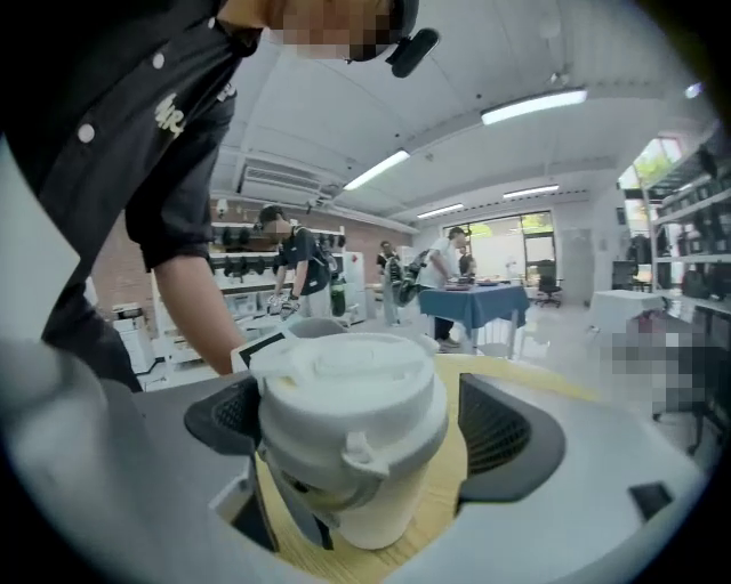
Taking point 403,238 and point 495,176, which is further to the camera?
point 403,238

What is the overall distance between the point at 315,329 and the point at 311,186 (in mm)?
2906

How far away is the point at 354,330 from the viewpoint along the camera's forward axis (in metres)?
3.09

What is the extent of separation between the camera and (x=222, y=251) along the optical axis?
198.9cm

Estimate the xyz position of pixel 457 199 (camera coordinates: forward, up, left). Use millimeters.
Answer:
(3777, 2282, -2403)

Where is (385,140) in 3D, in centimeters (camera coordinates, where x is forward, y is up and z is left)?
(202.3, 212.8, -32.8)

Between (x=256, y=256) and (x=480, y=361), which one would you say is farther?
(x=256, y=256)

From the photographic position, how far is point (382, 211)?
473.4 cm

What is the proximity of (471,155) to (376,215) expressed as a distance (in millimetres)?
3009

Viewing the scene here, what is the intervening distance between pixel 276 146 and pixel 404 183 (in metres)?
2.49

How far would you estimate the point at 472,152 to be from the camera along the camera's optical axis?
2083 millimetres

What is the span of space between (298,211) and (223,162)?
172.2 centimetres

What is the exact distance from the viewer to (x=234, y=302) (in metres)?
2.06

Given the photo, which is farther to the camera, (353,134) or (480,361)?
(353,134)

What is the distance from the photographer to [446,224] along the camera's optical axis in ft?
16.56

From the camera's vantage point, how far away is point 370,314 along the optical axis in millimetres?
3946

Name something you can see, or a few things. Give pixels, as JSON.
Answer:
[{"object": "lid", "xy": [348, 381]}]

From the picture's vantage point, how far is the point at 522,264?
150.55 inches
